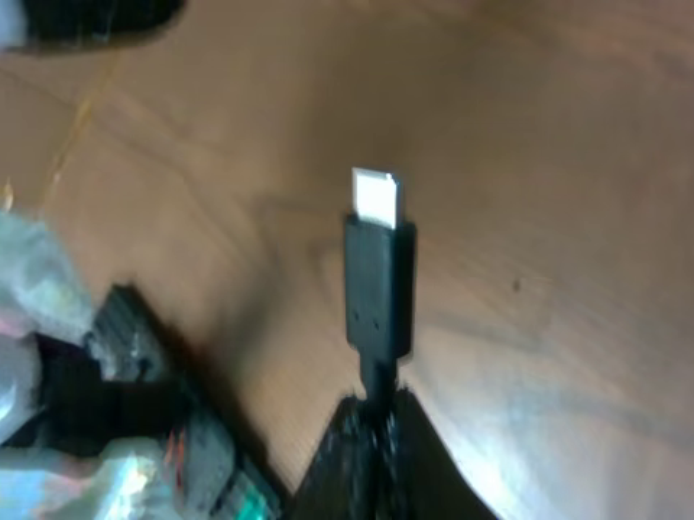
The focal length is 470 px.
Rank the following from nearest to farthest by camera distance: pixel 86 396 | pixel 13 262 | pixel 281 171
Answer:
pixel 86 396
pixel 281 171
pixel 13 262

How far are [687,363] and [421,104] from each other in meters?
0.25

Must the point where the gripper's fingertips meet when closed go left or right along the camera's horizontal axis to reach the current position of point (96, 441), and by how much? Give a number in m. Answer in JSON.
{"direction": "left", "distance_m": 0.185}

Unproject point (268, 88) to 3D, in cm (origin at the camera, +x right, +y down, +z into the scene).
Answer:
(-8.2, -18.0, 49.3)

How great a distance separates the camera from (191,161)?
547 mm

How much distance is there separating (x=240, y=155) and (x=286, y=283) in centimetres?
16.5

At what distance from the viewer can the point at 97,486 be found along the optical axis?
356 millimetres

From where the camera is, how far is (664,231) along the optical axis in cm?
25.3

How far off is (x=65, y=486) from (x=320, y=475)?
0.35m

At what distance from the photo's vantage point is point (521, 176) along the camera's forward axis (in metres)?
0.31

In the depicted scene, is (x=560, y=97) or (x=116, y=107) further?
(x=116, y=107)

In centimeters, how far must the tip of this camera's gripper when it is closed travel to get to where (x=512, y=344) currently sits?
21.8

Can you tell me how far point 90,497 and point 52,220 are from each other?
523mm

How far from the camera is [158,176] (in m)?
0.58

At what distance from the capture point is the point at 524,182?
1.007 feet

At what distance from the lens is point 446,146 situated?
13.75 inches

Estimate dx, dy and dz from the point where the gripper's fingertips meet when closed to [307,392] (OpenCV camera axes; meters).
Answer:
(-0.034, 0.070, 0.279)

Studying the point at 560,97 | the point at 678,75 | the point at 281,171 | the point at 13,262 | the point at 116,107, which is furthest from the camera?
the point at 13,262

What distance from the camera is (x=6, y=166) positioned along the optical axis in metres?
0.74

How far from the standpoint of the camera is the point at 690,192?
0.818 ft

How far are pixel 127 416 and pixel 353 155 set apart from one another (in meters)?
0.28

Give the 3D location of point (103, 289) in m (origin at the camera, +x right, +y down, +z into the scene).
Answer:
(-0.306, 0.037, 0.600)

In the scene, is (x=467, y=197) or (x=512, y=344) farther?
(x=467, y=197)

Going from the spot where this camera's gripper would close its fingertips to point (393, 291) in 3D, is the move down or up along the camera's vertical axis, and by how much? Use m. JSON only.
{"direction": "up", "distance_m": 0.029}

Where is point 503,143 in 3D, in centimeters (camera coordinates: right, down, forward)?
(10.9, -8.1, 32.2)

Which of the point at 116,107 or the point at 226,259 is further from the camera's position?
the point at 116,107

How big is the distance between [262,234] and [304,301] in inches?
3.47
